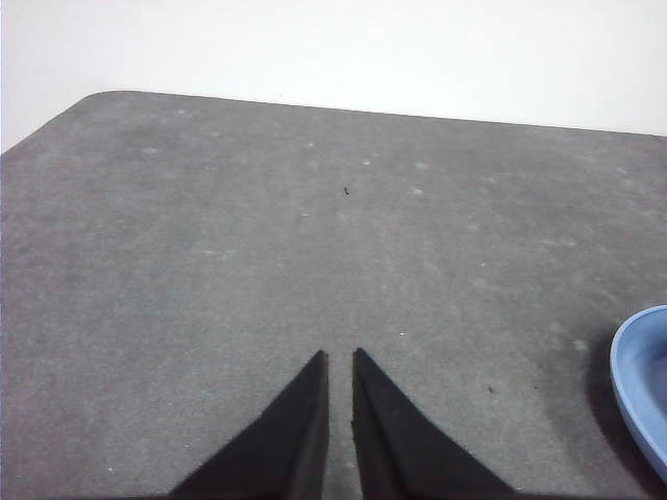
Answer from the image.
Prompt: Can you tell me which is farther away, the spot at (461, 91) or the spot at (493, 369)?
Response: spot at (461, 91)

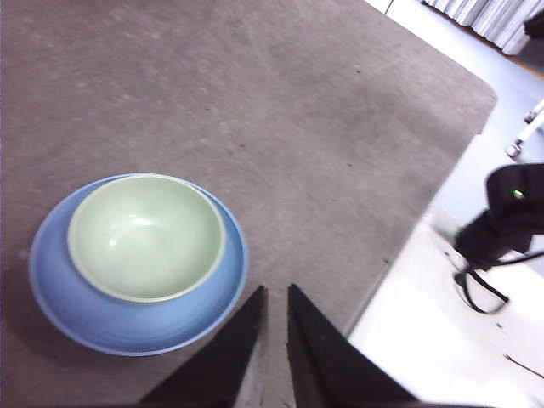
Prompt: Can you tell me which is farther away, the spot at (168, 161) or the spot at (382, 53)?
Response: spot at (382, 53)

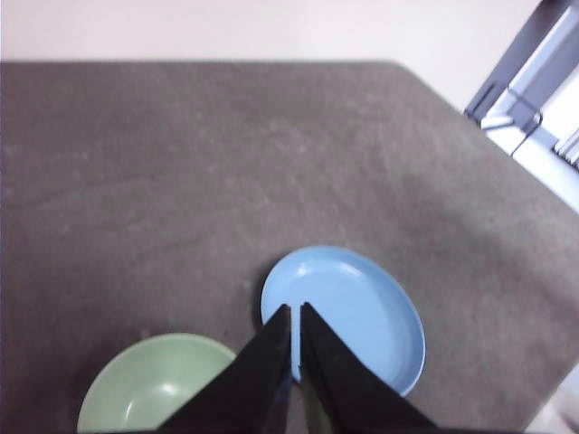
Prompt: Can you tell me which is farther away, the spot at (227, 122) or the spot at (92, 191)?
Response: spot at (227, 122)

